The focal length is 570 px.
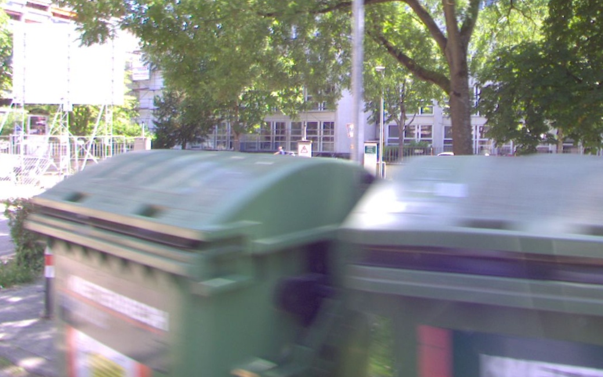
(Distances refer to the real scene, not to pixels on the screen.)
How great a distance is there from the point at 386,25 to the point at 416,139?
142 feet

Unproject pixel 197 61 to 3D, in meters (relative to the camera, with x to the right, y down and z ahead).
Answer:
(-2.50, -2.97, 14.09)

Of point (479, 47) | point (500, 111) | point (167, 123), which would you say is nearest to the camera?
point (500, 111)

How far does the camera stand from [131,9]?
9307 mm

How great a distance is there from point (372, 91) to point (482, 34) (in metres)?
4.35

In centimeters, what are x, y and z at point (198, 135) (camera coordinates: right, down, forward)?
(-946, -486, 5478)

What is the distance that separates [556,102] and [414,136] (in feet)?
155

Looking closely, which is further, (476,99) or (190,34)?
(476,99)

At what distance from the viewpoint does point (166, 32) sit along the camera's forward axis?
1096 centimetres

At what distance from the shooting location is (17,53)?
2729 centimetres

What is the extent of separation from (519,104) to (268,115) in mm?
41244

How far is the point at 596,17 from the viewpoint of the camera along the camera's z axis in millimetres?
15256

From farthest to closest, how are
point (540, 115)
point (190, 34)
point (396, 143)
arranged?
point (396, 143)
point (540, 115)
point (190, 34)

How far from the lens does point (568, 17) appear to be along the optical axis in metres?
15.1

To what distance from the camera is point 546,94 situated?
17076mm

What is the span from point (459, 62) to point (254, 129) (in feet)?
130

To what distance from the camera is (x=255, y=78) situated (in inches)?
725

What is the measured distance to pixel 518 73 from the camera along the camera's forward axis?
655 inches

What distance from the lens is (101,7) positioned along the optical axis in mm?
8690

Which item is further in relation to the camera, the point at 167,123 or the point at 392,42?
the point at 167,123

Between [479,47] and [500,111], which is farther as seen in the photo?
[479,47]

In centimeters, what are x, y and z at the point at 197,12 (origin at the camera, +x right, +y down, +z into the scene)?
(-158, -259, 880)

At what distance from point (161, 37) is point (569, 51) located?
525 inches
